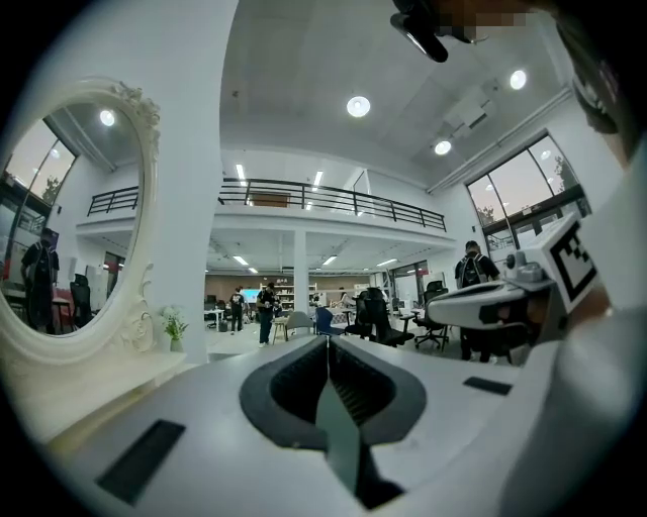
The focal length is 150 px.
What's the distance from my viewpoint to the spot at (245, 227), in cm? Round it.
Approximately 278 centimeters.
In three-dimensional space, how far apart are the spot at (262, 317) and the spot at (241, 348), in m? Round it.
Approximately 0.87 meters.
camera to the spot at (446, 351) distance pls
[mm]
Approximately 1884 millimeters.
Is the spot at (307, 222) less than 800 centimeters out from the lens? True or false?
True.
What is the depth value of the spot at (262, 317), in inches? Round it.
Approximately 133 inches.
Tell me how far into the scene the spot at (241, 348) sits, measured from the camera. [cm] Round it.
Approximately 277 centimeters.
